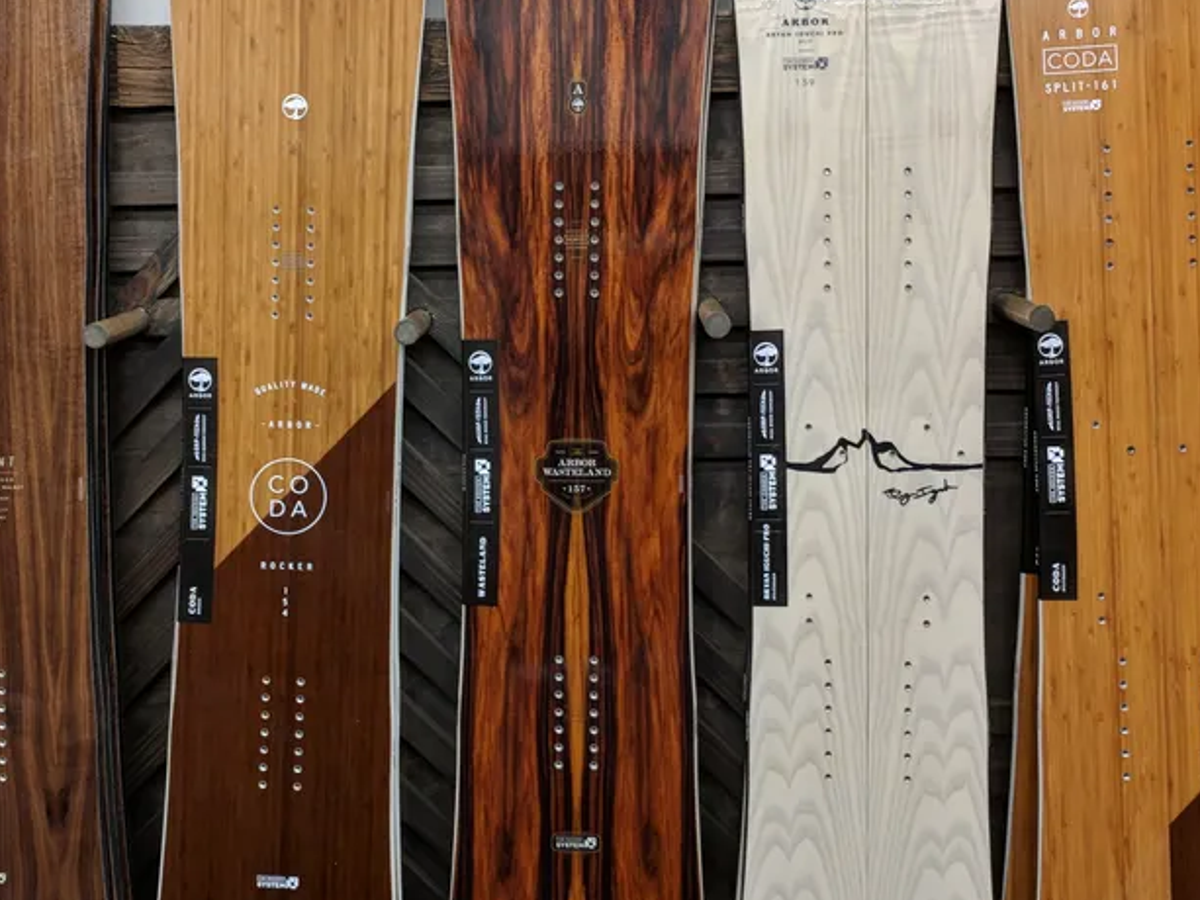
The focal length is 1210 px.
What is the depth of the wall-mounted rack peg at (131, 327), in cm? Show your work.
Edges: (83, 339), (181, 311)
Physical size ≈ 14.4 cm
Size in the image = √((181 − 83)² + (339 − 311)²) = 102 px
Depth = focal length × physical size ÷ size in the image = 1210 × 14.4 ÷ 102 = 170.8 cm
